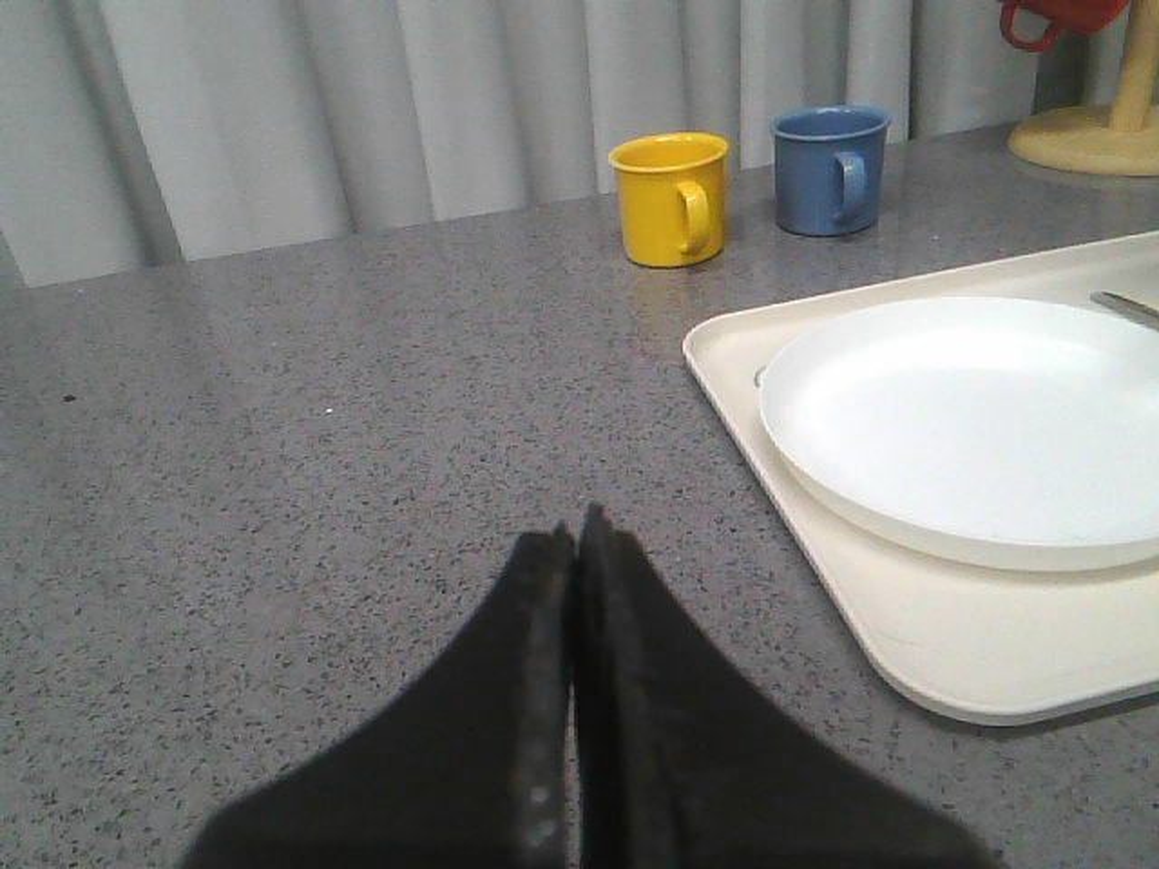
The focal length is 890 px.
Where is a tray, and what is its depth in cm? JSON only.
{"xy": [987, 647], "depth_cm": 28.1}
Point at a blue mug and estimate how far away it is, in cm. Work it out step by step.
Location: (830, 145)
Endpoints: (774, 170), (881, 170)
Size in pixels = 881 - 774 = 107 px
Real size ≈ 6.8 cm
Depth = focal length · real size / size in pixels = 890 · 6.8 / 107 = 56.6 cm
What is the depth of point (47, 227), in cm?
68.2
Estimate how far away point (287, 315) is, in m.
0.592
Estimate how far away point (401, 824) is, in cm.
5.8
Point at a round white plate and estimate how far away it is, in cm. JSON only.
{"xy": [971, 429], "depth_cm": 38.1}
